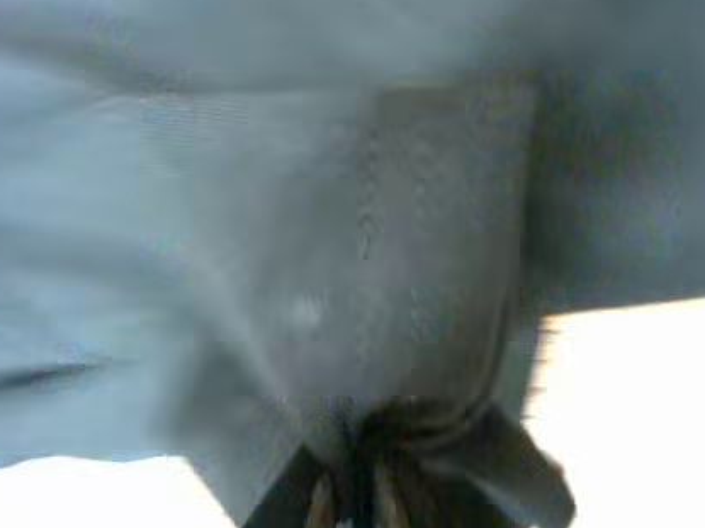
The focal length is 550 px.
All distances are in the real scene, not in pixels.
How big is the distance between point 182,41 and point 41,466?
17.0 cm

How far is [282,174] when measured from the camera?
0.155m

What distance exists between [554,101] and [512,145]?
0.015 metres

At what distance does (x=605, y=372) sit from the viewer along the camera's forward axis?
6.07 inches

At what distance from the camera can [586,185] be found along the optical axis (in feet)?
0.468

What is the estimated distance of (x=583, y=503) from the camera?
0.167 meters

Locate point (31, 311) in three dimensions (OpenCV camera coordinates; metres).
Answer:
(-0.111, 0.016, 0.189)

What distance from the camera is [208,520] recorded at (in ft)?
0.658

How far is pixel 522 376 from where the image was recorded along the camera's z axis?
159 millimetres

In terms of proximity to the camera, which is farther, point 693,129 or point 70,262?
point 70,262

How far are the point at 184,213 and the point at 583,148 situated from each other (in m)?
0.114

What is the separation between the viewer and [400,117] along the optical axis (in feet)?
0.469

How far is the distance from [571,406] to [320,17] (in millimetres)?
129

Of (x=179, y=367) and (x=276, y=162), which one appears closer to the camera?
(x=276, y=162)

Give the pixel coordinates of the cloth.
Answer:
[321, 252]

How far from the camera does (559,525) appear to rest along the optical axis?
0.167 metres

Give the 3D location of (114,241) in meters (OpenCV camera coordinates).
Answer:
(-0.076, -0.007, 0.176)

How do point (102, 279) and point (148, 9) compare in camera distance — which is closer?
point (148, 9)
